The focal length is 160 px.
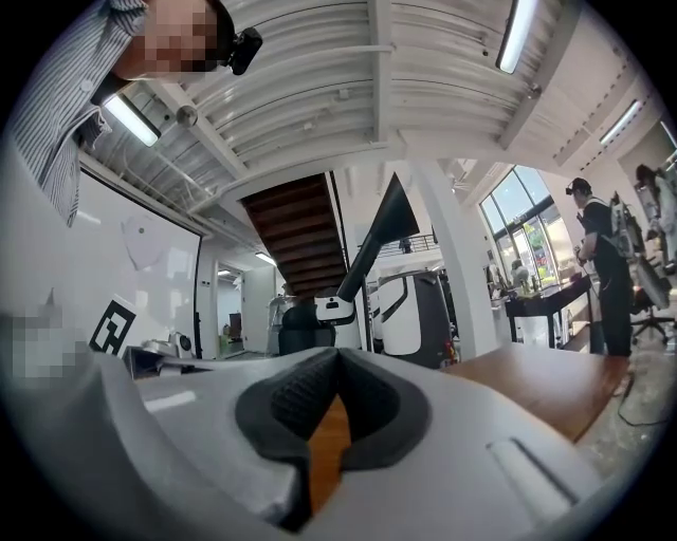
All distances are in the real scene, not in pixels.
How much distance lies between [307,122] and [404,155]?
1118mm

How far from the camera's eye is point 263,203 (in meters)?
2.037

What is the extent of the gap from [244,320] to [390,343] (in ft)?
11.439

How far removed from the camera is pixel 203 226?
84.11 inches

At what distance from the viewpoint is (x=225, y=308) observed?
17.055 ft

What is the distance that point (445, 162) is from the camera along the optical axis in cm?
409.4

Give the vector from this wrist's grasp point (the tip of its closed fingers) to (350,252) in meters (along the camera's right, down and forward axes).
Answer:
(0.105, -0.219, 1.366)

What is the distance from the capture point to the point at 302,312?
1.081 metres

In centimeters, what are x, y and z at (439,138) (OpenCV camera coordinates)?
(115.7, -152.8, 137.0)

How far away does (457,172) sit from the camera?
443.8cm

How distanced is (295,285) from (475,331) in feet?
9.675

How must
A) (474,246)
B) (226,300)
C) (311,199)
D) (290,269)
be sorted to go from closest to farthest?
(474,246) → (311,199) → (290,269) → (226,300)

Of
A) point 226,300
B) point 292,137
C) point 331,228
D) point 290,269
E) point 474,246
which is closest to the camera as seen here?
point 474,246

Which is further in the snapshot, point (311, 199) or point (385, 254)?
point (385, 254)

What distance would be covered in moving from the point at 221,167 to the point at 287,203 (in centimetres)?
99.3

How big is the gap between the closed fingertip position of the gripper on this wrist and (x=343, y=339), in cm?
200.0

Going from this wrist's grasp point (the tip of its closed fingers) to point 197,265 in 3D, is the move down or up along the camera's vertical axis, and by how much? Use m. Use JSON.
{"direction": "up", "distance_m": 0.082}

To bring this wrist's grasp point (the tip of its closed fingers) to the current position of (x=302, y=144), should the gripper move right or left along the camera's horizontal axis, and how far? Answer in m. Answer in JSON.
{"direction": "left", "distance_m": 0.423}

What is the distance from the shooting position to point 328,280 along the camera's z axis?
307.0 cm

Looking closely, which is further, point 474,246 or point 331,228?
point 331,228

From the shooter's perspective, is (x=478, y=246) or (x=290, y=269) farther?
(x=478, y=246)

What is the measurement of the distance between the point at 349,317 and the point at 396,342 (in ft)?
2.257

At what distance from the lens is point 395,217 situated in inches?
11.66

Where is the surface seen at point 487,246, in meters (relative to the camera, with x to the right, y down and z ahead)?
(6.342, -1.002, 5.437)

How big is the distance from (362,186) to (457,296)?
5.370m

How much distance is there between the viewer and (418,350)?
133.6 centimetres

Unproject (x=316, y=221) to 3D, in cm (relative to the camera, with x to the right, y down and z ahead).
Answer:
(-34.1, -71.0, 226.7)
